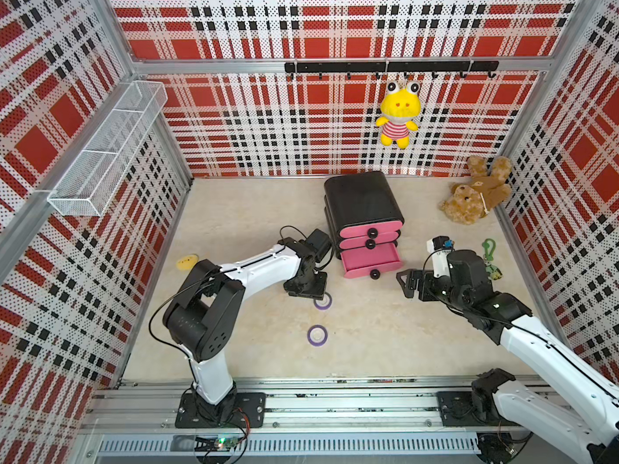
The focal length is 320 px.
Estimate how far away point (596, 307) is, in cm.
80.2
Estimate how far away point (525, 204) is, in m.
1.088
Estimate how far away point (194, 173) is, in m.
1.276
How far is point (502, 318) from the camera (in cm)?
55.1
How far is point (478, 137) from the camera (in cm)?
114.9
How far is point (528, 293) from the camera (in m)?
0.946
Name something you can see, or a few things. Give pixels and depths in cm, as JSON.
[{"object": "black pink drawer cabinet", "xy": [365, 215], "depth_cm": 92.4}, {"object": "purple tape roll", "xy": [317, 334], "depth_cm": 86.6}, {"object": "brown teddy bear", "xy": [466, 203], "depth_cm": 104.5}, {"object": "green keychain toy", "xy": [489, 243], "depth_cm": 104.9}, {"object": "yellow frog plush toy", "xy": [399, 108], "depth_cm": 93.6}]
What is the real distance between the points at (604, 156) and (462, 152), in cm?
46.5
